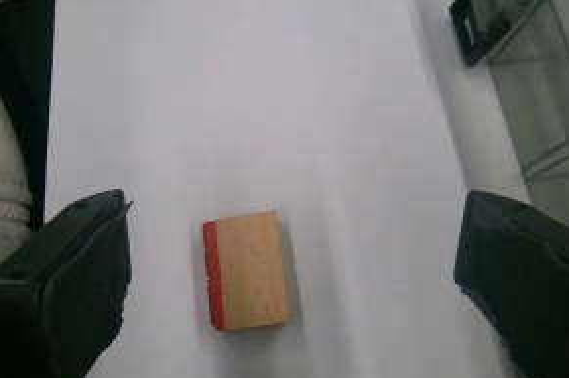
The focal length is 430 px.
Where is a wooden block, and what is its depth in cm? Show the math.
Position in the image: (245, 266)
Edge pixels: (236, 218), (251, 325)
Size in pixels = √((251 - 236)² + (325 - 218)²) = 108 px
True size ≈ 3.3 cm
Depth = focal length × true size / size in pixels = 430 × 3.3 / 108 = 13.1 cm
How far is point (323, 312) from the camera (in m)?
0.146
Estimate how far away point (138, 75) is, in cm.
17.7
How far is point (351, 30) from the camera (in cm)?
17.8
